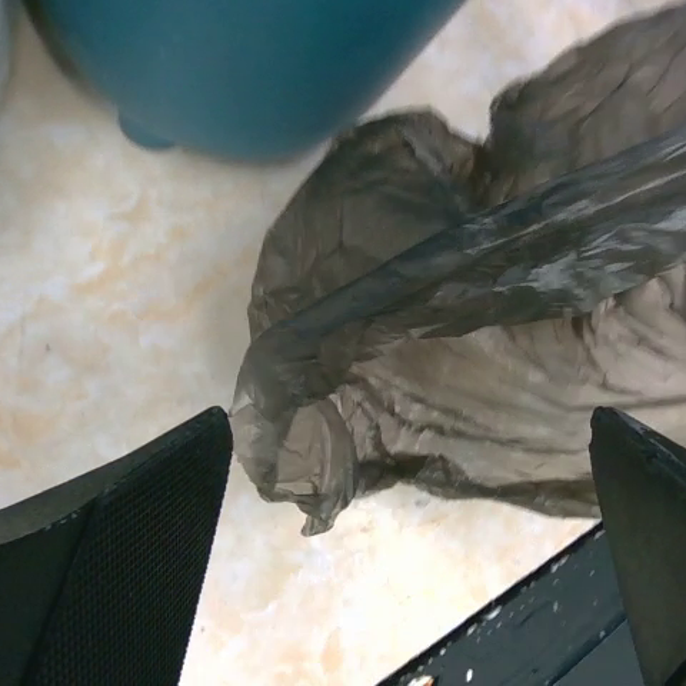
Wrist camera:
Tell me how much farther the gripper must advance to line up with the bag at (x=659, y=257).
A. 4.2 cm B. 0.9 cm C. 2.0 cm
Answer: A
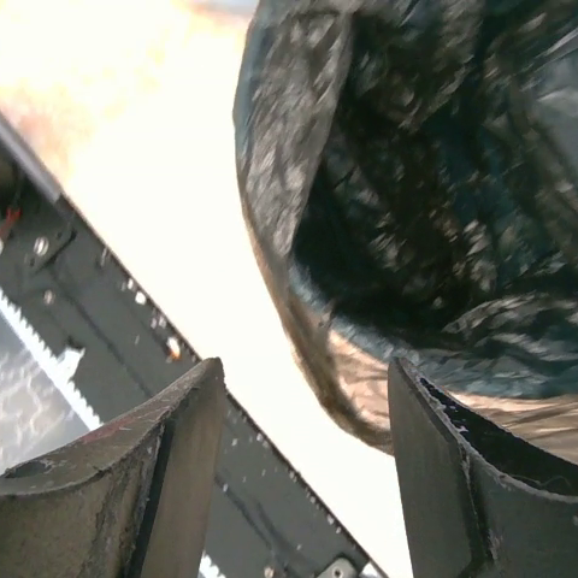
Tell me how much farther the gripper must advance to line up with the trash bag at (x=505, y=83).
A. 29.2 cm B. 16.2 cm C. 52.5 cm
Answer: B
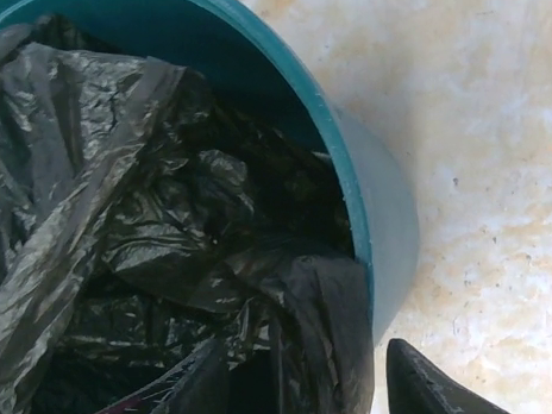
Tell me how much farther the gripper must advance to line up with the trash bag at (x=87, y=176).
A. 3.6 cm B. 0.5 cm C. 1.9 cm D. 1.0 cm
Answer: A
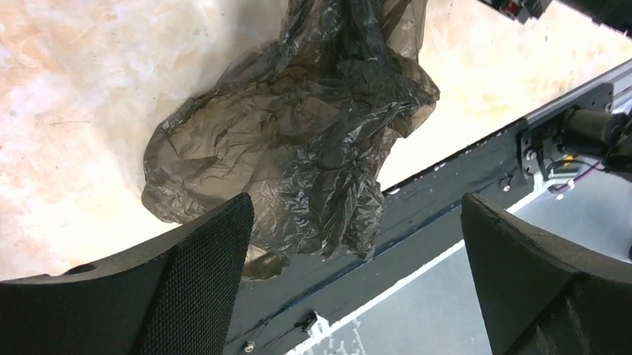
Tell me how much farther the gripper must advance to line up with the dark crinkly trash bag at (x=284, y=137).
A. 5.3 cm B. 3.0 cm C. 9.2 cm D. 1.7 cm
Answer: A
